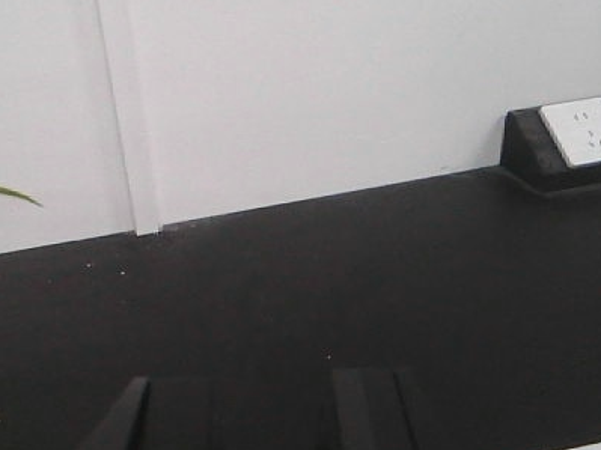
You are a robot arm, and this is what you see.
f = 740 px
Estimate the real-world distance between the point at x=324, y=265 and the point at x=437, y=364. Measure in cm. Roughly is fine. Roughly 17 cm.
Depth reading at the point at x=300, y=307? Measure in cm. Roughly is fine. It's roughly 66 cm from the lens.
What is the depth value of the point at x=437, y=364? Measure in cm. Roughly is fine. It's 59 cm away.
